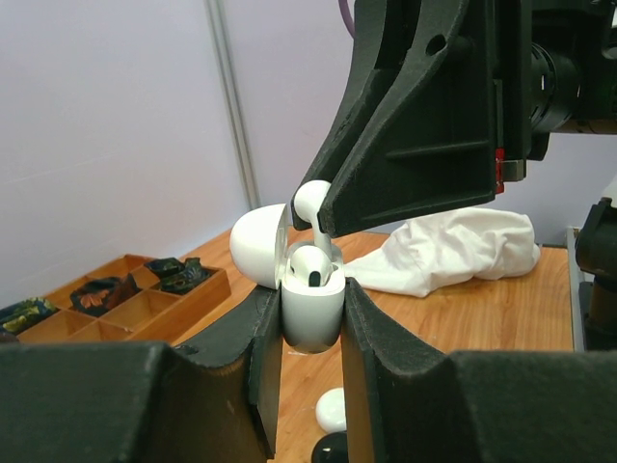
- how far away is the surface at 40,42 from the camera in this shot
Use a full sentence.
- The surface at 40,42 sits 58.4 centimetres from the camera.
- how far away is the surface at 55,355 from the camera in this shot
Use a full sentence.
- The surface at 55,355 sits 3.3 centimetres from the camera.
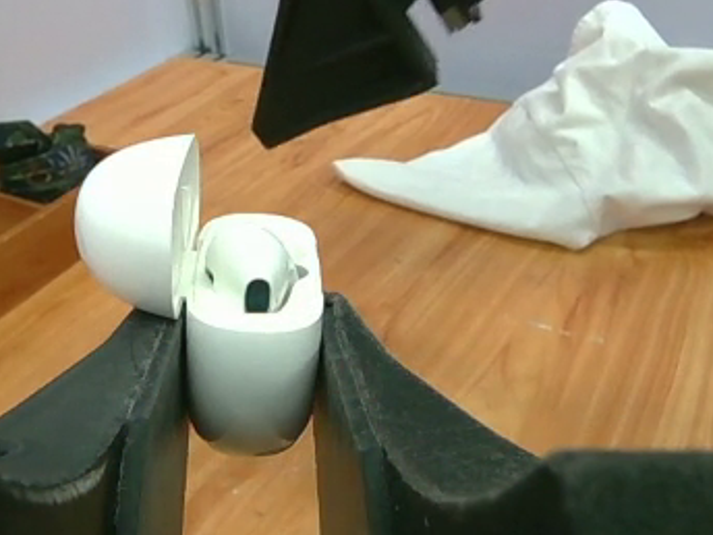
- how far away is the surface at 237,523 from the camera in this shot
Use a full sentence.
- The surface at 237,523 sits 36.8 centimetres from the camera.
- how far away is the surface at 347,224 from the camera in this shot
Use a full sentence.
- The surface at 347,224 sits 57.8 centimetres from the camera.
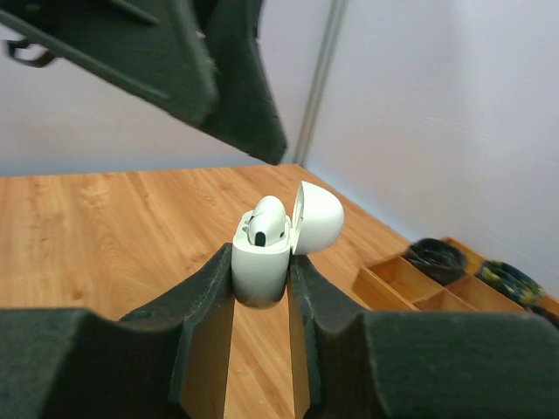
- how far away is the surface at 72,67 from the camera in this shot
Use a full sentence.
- The surface at 72,67 sits 60.7 centimetres from the camera.
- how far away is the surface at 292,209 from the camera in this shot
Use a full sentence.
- The surface at 292,209 sits 72.1 centimetres from the camera.
